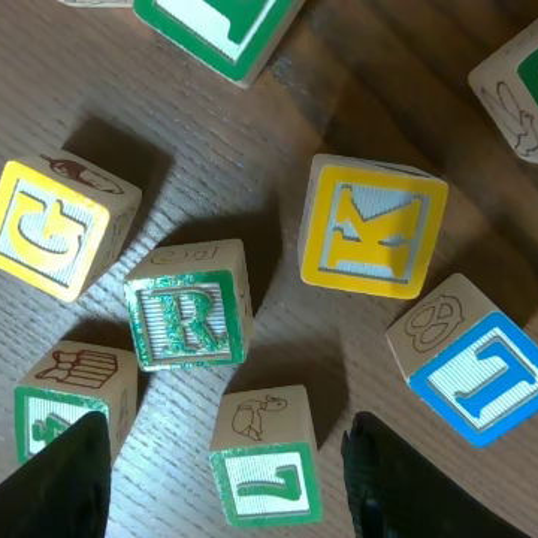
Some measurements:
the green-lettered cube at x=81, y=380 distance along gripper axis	48 millimetres
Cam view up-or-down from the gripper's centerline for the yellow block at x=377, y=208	Up
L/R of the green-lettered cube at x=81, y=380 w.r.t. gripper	Left
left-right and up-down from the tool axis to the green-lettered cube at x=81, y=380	Left by 43 millimetres, then down by 24 millimetres
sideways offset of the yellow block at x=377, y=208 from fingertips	Right by 37 millimetres
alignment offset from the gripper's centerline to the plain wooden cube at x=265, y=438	Right by 13 millimetres, then down by 35 millimetres
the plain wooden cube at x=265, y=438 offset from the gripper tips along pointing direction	35 millimetres
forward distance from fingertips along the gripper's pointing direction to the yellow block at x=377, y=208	39 millimetres
